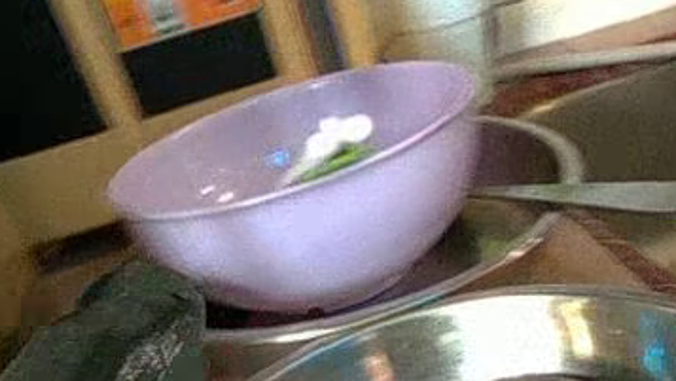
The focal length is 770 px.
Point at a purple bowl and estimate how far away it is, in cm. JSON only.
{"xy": [328, 241], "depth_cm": 24.6}
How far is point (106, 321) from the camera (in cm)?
8.0
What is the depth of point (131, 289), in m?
0.088
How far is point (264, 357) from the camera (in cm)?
23.0
